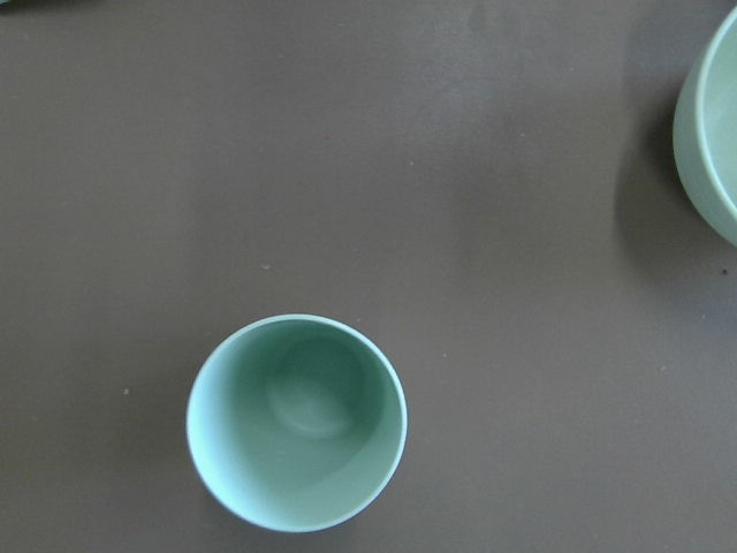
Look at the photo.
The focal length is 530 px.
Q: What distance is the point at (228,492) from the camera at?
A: 0.194 metres
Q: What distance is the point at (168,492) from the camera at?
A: 0.269 metres
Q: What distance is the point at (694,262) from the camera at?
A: 0.271 metres
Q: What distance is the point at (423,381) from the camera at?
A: 0.270 metres
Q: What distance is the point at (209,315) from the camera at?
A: 0.272 metres
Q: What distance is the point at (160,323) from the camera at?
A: 0.272 metres
